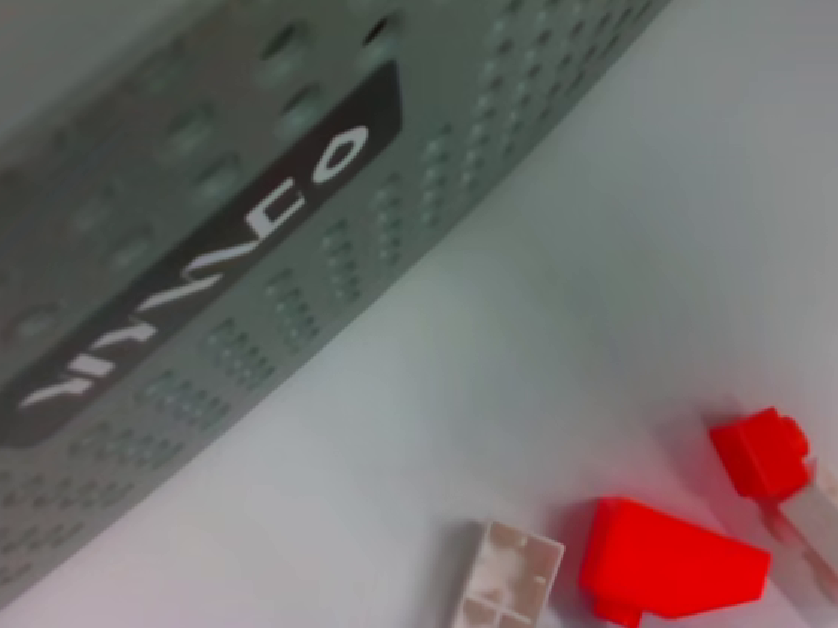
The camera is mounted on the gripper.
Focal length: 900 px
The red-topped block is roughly 0.7 inches across.
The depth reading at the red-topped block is 7.1 inches.
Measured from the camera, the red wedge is 6.9 inches away.
